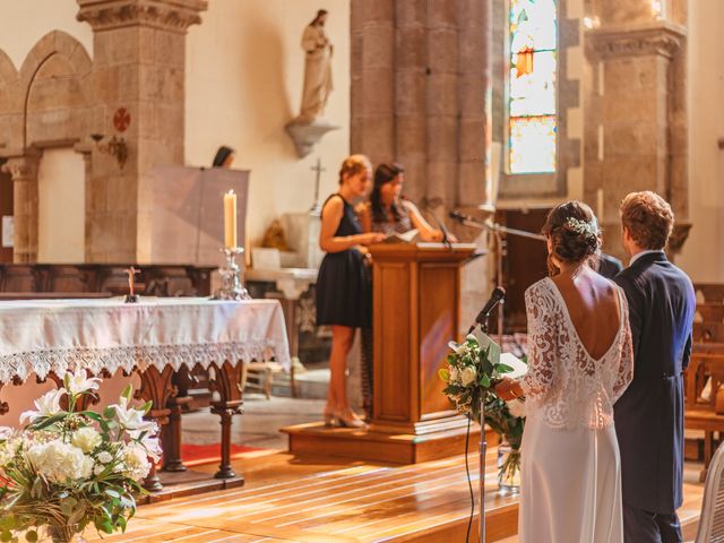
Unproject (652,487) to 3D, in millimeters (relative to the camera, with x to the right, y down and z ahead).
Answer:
(1068, 793, 4859)

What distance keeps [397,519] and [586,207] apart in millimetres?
2096

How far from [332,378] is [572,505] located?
359 cm

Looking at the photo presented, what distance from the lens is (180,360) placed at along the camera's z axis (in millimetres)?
6230

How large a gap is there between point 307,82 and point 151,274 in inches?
216

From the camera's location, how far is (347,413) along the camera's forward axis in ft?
25.8

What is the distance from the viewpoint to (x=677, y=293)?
4918mm

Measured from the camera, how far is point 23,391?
6285mm

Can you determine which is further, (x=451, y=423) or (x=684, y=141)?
(x=684, y=141)

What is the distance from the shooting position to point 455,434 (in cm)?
767

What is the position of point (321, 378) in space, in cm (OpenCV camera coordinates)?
(-39, 105, 1295)

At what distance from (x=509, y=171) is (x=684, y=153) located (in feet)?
12.3

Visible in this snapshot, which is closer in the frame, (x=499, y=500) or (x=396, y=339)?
(x=499, y=500)

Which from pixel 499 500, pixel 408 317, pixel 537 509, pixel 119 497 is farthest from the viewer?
pixel 408 317

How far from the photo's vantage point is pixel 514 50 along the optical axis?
705 inches

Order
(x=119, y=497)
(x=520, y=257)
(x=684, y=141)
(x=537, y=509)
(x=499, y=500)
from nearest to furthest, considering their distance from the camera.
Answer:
(x=119, y=497) → (x=537, y=509) → (x=499, y=500) → (x=684, y=141) → (x=520, y=257)

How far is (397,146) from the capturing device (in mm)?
10078

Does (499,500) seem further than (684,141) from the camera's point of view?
No

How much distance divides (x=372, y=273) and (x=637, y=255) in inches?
119

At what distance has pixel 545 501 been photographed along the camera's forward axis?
4.32 metres

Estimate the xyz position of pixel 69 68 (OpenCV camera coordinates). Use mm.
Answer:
(-3132, -2175, 14141)

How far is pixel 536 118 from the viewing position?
58.4ft

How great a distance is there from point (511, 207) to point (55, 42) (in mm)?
6447
